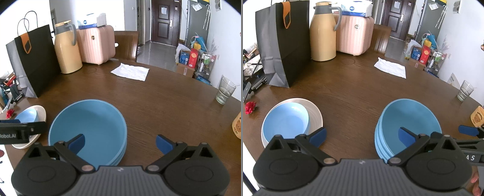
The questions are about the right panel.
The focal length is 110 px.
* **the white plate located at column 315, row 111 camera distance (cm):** 30
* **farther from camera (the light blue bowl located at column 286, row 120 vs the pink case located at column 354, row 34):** pink case
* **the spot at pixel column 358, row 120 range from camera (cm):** 33
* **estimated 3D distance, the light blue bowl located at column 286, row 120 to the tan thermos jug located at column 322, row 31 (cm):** 42
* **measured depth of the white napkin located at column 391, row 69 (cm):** 57
